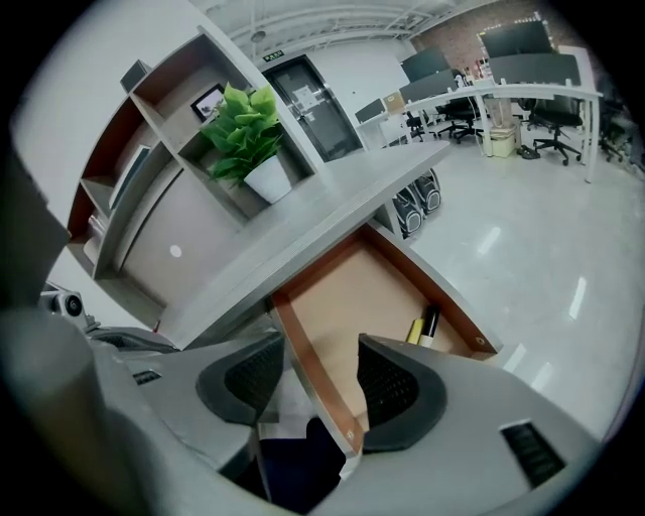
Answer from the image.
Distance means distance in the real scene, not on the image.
From the spot at (281, 298), how far is the spot at (186, 226)?
Answer:
Best guess: 48.2 centimetres.
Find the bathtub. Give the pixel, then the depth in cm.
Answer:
This photo doesn't show any bathtub.
Say the depth of the open drawer at (353, 293).
Answer:
It's about 22.2 centimetres away.
